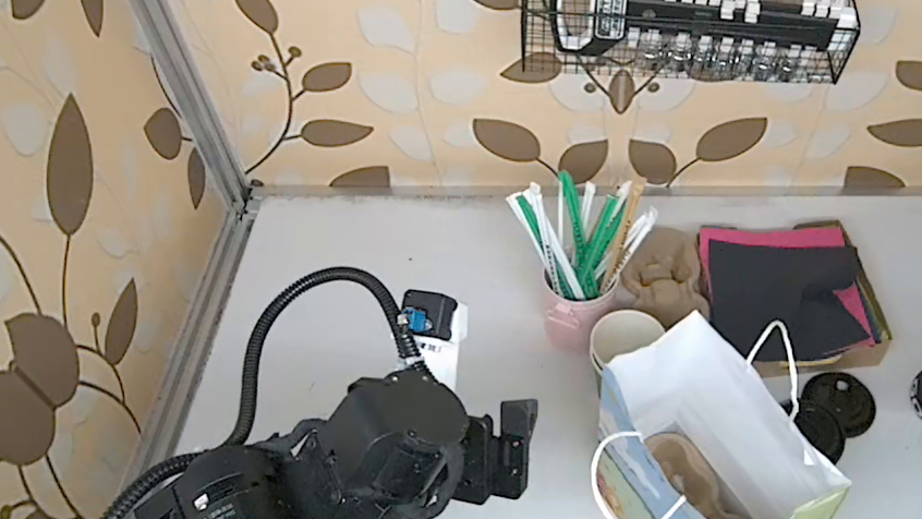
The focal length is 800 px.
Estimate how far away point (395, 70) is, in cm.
109.9
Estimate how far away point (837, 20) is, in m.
0.842
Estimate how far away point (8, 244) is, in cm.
78.2
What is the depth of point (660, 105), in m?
1.131
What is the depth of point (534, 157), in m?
1.217
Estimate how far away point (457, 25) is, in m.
1.033
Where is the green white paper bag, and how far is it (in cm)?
(726, 490), 87.6 cm
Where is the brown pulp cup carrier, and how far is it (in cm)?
(692, 473), 90.5 cm
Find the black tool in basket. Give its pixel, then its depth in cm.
(593, 5), 85.7 cm
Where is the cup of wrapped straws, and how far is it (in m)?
(580, 240), 0.990 m
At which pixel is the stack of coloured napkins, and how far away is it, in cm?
(775, 293), 101.9 cm
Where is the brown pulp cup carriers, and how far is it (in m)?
(665, 282), 1.048 m
